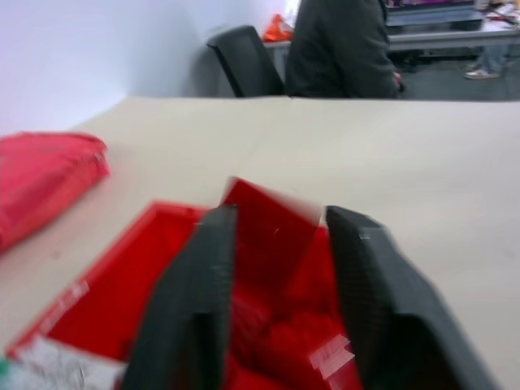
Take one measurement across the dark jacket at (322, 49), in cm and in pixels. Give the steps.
True span: about 27.3 cm
Edges: (288, 49), (387, 49)
Apparent span = 387 - 288 = 99 px
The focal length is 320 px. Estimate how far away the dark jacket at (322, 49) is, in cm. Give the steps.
Depth = focal length * true span / apparent span = 320 * 27.3 / 99 = 88.2 cm
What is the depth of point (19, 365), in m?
0.14
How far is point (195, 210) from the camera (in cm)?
23.1
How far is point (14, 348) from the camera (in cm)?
15.2
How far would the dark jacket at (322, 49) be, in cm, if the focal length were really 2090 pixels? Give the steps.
Depth = focal length * true span / apparent span = 2090 * 27.3 / 99 = 576.3 cm
